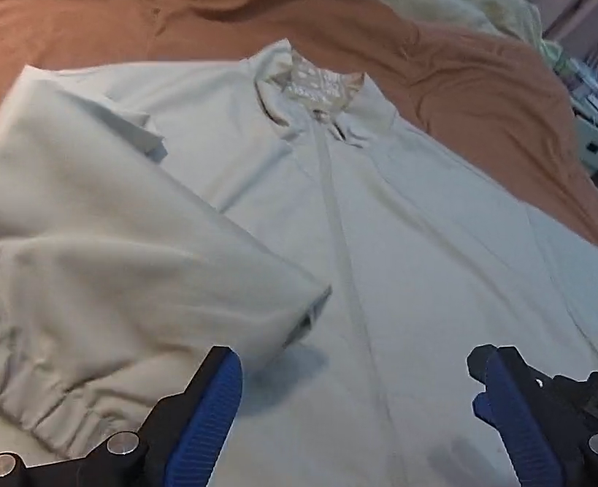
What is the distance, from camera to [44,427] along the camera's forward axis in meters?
0.18

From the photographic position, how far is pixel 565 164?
27.86 inches

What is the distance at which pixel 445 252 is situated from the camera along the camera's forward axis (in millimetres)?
437

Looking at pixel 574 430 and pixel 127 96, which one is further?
pixel 127 96

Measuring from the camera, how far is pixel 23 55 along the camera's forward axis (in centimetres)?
37.5

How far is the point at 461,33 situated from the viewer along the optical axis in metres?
0.74

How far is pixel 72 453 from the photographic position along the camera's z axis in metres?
0.19

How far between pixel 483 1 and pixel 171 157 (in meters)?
0.86

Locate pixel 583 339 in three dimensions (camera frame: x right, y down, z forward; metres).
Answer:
(0.324, 0.114, 0.437)

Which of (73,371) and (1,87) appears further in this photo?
(1,87)

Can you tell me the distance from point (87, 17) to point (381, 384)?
501 mm

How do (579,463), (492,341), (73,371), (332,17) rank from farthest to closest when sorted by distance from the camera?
(332,17) → (492,341) → (73,371) → (579,463)

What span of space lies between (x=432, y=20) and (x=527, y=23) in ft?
1.06

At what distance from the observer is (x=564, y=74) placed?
4.222 ft

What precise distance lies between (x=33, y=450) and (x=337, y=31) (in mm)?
624

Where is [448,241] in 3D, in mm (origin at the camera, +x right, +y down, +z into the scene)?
(155, -2, 451)

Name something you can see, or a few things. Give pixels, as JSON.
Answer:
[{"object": "sleeve", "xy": [94, 269]}]

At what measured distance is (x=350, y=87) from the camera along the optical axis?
21.56 inches
